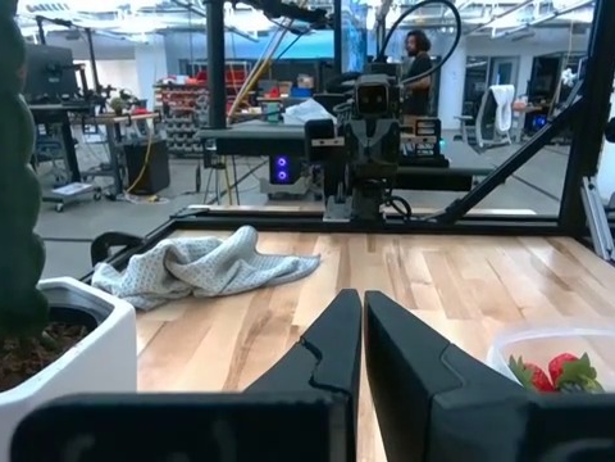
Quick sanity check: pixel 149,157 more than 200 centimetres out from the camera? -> yes
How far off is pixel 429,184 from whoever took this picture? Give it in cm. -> It's roughly 106 centimetres from the lens.
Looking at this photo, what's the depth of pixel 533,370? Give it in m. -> That's 0.34 metres.
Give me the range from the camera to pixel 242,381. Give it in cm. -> About 38 centimetres.
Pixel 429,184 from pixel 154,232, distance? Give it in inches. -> Best guess: 27 inches.
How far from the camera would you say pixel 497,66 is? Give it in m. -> 4.34 metres from the camera.
